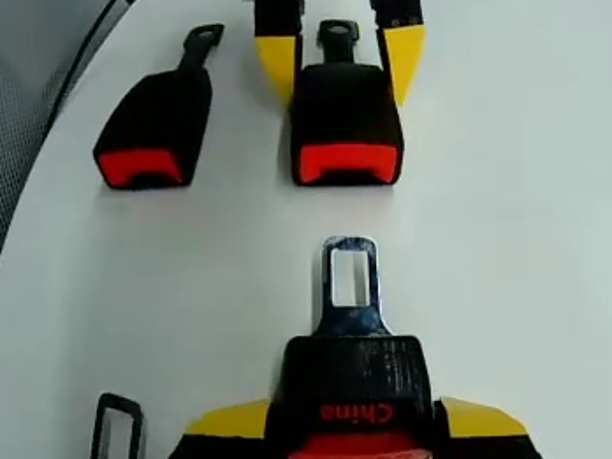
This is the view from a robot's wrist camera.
* **depth of the spot at pixel (524, 313):** 5.8 inches
* **depth of the spot at pixel (451, 419):** 3.4 inches
* **depth of the spot at pixel (139, 352):** 5.6 inches
* **depth of the spot at pixel (574, 194):** 7.2 inches
* **depth of the spot at pixel (245, 141):** 8.0 inches
* **depth of the spot at pixel (64, 131):** 8.7 inches
